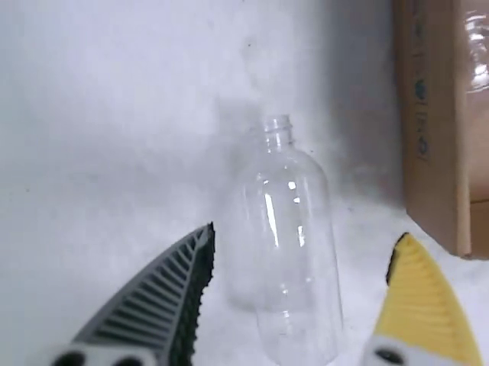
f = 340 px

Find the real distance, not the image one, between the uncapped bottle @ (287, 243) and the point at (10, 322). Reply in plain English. Roughly 17.7 centimetres in a straight line.
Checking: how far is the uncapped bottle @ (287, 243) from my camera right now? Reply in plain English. About 18.3 centimetres from the camera.
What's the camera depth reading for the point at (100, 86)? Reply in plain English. Maybe 17.4 centimetres.
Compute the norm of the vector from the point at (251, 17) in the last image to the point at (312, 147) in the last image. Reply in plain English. 6.7 centimetres
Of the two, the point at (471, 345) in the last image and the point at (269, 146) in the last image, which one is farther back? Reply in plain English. It would be the point at (269, 146) in the last image.
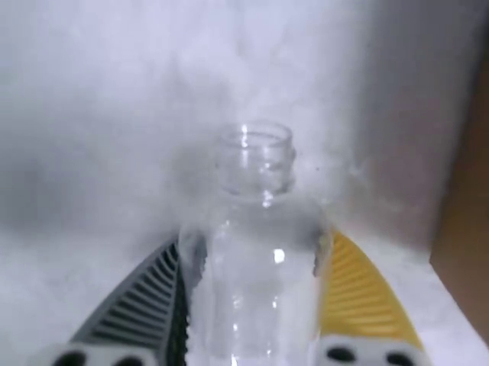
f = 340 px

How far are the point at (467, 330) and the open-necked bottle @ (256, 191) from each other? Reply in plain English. That's roughly 10.7 centimetres.
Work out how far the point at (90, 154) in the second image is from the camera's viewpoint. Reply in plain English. The depth is 11.1 centimetres.
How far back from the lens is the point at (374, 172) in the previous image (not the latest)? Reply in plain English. Approximately 17.0 centimetres.
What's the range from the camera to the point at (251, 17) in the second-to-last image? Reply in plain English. 16.0 centimetres or so.
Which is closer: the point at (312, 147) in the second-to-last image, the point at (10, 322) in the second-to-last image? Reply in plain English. The point at (312, 147) in the second-to-last image, I think.
